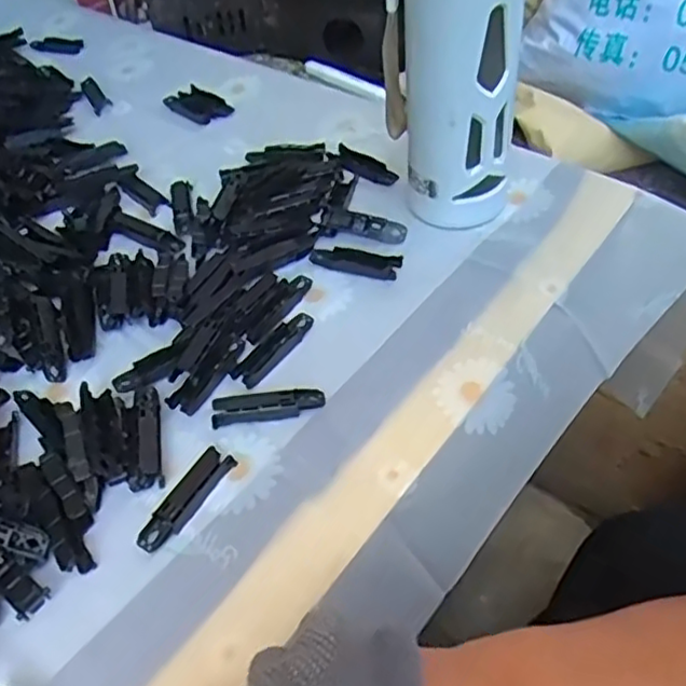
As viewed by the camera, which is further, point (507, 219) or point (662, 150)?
point (662, 150)

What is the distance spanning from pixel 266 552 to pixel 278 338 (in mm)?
140

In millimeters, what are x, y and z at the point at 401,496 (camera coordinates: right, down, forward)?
(31, 81, 371)

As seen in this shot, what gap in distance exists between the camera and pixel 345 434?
39.6 centimetres

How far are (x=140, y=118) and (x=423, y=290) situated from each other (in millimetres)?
339

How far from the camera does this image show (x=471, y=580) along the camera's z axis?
863 millimetres

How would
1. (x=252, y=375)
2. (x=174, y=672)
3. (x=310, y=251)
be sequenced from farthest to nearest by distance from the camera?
(x=310, y=251) > (x=252, y=375) > (x=174, y=672)

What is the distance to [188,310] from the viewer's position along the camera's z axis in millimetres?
460

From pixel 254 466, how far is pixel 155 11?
0.699 m

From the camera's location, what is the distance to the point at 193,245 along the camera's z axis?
0.502m

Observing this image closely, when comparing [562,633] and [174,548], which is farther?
[174,548]

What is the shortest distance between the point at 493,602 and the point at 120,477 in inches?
23.92

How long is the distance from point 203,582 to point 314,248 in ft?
0.799

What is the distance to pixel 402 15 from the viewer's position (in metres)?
0.423

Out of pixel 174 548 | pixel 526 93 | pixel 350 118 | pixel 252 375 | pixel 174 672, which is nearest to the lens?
pixel 174 672

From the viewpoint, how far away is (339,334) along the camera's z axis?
44.5cm

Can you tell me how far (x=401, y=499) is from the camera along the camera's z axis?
371 mm

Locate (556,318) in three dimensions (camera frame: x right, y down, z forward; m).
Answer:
(0.134, -0.015, 0.440)

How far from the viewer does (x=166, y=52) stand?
72.7 centimetres

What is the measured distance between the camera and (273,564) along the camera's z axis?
353 mm

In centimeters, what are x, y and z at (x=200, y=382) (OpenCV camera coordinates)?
(-8.5, 2.3, 41.7)

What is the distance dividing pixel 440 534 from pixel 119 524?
172mm
